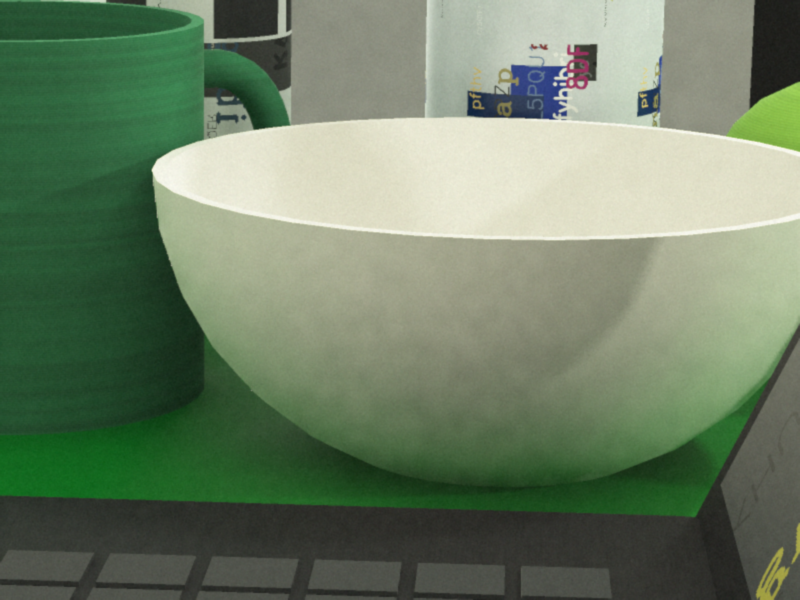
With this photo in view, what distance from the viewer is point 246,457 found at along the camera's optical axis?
1.840 ft

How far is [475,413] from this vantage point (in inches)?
19.91

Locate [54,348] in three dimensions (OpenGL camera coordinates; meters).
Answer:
(-0.081, -0.011, -0.573)

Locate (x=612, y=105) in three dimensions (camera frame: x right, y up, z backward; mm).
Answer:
(56, 51, -646)

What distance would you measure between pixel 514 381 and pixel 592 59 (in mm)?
165

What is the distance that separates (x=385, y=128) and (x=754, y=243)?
154mm

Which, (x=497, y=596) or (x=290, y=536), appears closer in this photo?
(x=497, y=596)

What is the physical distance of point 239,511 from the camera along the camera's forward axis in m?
0.483

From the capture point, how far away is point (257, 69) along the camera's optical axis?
641 mm

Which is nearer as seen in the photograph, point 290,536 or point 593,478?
point 290,536

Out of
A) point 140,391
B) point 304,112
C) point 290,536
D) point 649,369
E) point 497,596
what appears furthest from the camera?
point 304,112

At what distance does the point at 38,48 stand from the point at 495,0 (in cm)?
13.7

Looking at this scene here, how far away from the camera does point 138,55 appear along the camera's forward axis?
569 millimetres

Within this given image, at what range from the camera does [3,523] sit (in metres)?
0.473

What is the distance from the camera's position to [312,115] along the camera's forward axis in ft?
12.012

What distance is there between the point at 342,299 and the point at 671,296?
0.066 m

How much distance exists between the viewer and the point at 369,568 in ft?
1.469

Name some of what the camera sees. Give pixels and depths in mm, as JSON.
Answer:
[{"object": "mug", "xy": [97, 208], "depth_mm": 570}]
